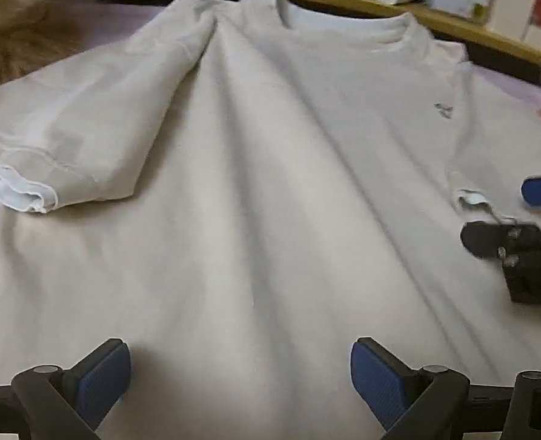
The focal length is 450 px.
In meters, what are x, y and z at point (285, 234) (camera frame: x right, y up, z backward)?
(0.007, -0.007, -0.216)

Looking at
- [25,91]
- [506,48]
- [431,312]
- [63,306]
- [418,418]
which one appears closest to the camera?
[418,418]

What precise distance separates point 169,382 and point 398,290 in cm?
11.0

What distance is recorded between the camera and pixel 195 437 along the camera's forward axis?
13.9cm

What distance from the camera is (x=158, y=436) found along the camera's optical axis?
137 millimetres

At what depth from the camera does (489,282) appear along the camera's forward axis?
0.216 metres

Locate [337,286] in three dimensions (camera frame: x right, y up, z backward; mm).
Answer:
(30, -29, -198)

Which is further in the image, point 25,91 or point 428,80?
point 428,80

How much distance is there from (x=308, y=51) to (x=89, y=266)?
1.005 feet

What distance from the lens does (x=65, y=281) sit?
0.576ft

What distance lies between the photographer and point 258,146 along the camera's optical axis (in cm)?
26.9

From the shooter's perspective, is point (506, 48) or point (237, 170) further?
point (506, 48)

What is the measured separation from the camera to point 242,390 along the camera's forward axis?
0.508 ft

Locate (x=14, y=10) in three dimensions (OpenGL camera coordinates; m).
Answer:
(-0.199, 0.169, -0.289)

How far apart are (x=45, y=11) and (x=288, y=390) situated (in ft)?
1.152

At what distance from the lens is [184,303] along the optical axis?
179mm

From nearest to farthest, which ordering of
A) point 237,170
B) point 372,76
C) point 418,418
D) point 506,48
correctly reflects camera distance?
point 418,418 < point 237,170 < point 372,76 < point 506,48

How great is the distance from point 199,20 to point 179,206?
0.277 metres

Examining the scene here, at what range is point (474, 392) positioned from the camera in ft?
0.293

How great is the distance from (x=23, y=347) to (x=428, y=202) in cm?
22.3

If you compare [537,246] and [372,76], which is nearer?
[537,246]

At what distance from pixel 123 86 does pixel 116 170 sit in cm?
9.4

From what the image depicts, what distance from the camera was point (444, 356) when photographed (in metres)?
0.177
